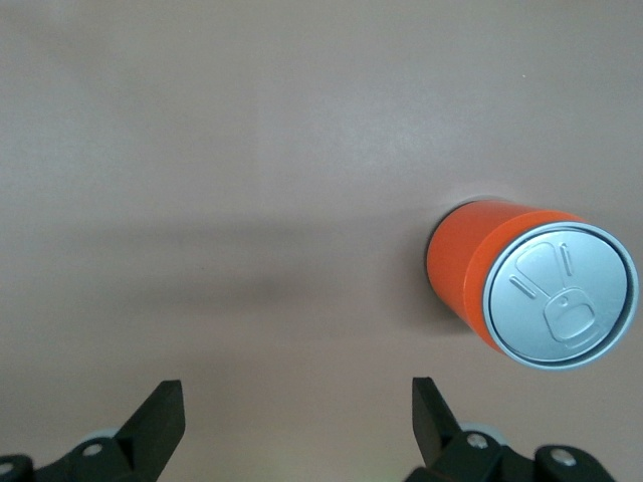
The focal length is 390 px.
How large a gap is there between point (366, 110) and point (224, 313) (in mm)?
387

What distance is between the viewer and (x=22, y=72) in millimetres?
565

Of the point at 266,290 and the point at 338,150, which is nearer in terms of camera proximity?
the point at 338,150

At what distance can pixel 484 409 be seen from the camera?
0.66 meters

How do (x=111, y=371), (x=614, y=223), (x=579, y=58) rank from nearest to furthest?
(x=579, y=58)
(x=614, y=223)
(x=111, y=371)

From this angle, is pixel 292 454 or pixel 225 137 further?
pixel 292 454

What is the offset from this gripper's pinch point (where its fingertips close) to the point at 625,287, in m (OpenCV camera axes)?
(0.332, -0.012, 0.246)

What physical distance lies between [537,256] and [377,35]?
37.8 cm

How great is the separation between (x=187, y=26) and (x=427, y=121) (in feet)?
1.23

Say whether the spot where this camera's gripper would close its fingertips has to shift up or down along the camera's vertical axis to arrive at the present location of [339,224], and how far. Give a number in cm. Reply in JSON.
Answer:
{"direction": "up", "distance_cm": 8.8}

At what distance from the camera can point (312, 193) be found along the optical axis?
1.956ft

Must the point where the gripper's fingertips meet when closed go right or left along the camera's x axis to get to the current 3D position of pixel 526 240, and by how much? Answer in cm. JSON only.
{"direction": "right", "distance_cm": 22.3}

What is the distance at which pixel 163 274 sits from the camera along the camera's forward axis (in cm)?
61.9

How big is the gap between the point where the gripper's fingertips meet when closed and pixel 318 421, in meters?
0.56

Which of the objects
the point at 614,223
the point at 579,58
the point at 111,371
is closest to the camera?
the point at 579,58

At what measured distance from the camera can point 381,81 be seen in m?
0.57

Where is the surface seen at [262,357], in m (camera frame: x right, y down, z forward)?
(-0.102, 0.192, 0.644)

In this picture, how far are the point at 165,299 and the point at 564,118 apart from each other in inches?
26.67

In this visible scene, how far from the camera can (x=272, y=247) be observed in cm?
61.1

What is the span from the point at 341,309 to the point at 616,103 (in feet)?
1.70

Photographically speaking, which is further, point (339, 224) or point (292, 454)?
point (292, 454)

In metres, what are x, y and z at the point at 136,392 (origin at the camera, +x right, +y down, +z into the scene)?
(-0.319, 0.254, 0.655)

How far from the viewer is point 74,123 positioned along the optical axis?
577mm

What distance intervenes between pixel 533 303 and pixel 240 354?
0.45 m

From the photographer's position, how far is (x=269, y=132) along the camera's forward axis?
0.58 m

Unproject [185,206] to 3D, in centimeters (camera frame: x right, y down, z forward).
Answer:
(-21.4, -5.6, 59.9)

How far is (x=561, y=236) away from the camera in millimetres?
400
